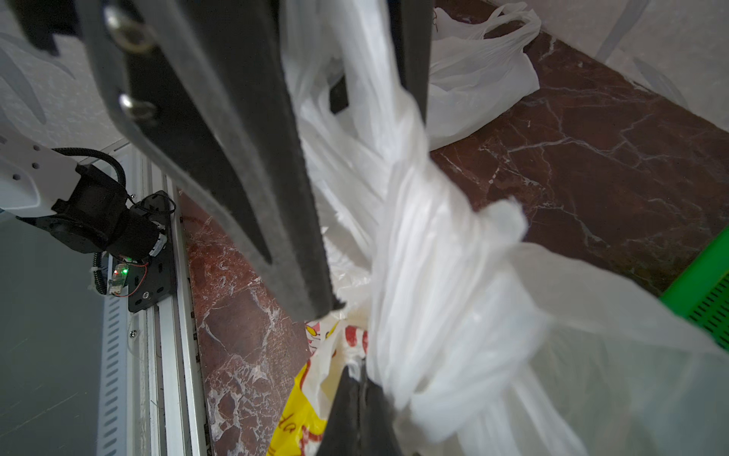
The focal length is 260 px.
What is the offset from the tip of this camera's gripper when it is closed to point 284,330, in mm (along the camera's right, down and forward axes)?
(-90, 68, 228)

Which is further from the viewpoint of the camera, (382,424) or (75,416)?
(75,416)

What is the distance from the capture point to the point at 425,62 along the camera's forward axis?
0.071 m

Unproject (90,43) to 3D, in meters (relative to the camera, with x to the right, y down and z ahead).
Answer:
(-0.056, -0.036, 0.054)

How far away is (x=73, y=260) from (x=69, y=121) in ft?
0.924

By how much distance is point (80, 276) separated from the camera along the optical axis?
1.412 ft

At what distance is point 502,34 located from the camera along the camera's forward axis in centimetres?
44.0

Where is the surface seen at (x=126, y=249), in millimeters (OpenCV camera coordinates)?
(-332, 26, 369)

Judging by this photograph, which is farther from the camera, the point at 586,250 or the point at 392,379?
the point at 586,250

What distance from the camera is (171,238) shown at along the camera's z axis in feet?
1.384

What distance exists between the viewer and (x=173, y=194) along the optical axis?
0.469m

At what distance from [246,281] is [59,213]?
210 millimetres

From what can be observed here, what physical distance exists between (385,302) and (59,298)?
0.614m

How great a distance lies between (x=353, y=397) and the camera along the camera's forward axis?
0.244 ft

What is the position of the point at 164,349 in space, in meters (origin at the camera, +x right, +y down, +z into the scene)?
(-0.258, 0.151, 0.346)

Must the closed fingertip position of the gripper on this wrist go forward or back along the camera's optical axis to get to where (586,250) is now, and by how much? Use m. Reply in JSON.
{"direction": "forward", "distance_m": 0.196}

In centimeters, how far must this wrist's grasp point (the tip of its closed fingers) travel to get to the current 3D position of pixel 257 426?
26.8

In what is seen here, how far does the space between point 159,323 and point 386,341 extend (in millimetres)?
426

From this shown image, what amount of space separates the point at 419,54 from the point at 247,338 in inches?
13.80

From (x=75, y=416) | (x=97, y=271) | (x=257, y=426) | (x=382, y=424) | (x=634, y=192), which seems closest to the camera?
(x=382, y=424)

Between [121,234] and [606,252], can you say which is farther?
[121,234]

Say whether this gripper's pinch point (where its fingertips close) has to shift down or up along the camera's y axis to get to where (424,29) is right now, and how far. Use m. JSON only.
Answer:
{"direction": "up", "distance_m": 0.102}

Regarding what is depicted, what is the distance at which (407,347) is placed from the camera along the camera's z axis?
0.237 feet

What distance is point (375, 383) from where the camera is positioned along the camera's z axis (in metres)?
0.079

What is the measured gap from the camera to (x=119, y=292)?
15.23 inches

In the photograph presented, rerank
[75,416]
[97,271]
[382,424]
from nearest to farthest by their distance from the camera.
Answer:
1. [382,424]
2. [75,416]
3. [97,271]

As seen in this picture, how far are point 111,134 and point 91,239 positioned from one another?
15.29 inches
